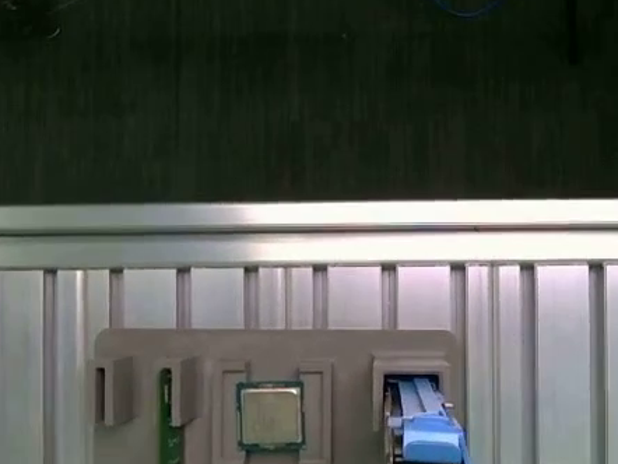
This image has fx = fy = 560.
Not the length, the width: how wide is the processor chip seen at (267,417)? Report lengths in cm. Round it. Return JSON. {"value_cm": 3}
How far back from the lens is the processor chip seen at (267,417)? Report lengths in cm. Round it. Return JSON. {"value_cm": 30}
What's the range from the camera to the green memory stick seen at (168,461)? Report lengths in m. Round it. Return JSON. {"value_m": 0.29}
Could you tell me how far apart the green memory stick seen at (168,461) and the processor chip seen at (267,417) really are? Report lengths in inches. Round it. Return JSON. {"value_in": 2}
